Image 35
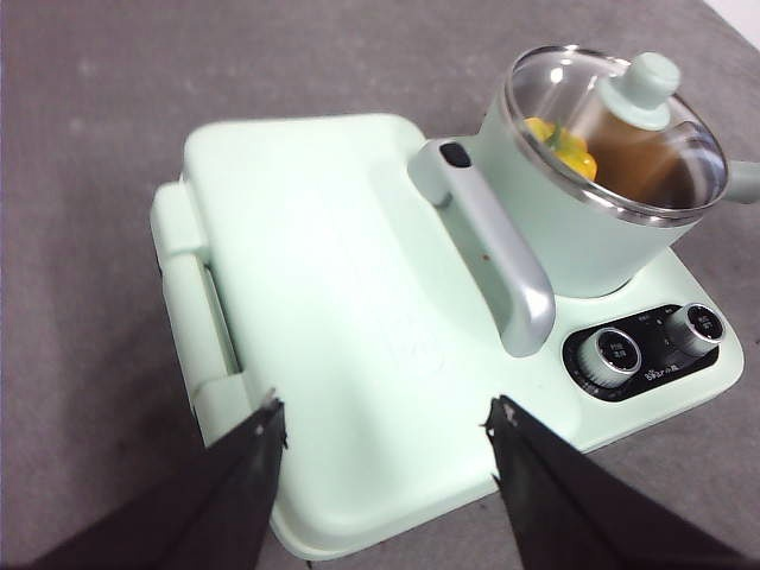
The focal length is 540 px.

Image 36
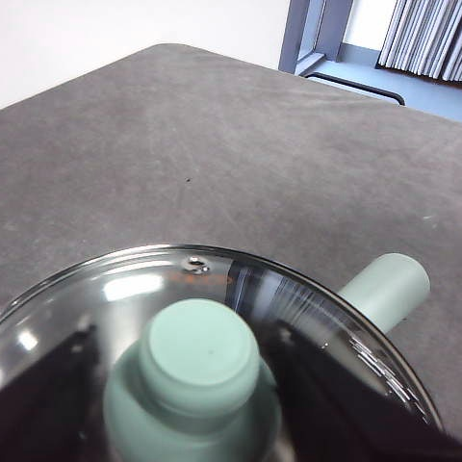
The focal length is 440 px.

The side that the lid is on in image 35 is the right.
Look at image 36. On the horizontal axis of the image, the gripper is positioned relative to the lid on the right.
